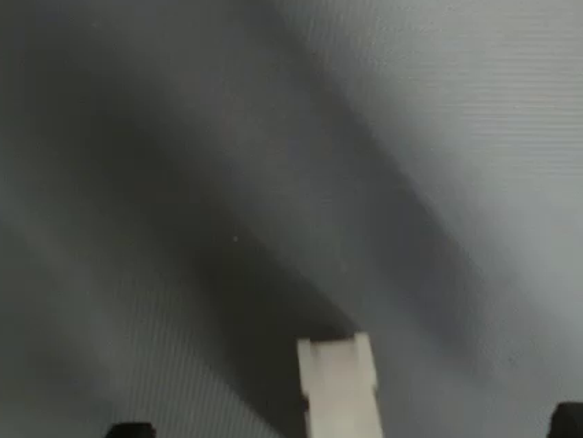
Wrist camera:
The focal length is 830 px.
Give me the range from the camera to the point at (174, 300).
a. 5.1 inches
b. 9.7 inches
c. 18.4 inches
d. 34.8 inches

a

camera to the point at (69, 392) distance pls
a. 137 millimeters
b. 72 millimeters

a

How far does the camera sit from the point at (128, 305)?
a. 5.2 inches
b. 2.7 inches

a

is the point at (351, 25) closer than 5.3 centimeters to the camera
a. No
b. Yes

a

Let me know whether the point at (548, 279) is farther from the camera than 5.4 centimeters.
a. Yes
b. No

a

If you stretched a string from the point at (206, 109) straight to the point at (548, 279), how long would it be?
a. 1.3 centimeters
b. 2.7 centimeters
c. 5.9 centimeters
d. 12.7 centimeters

c

